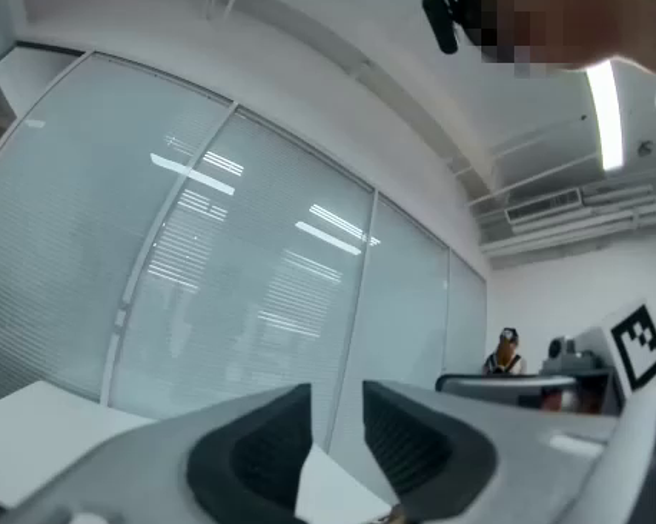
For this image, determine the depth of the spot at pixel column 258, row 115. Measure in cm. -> 124.8 centimetres
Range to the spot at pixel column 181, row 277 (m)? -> 0.866 metres
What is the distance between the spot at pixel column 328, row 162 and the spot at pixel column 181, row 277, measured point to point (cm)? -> 122.4 centimetres
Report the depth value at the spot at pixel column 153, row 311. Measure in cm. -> 76.8 centimetres
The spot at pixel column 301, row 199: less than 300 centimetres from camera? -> yes
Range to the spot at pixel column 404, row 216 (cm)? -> 189.4 centimetres
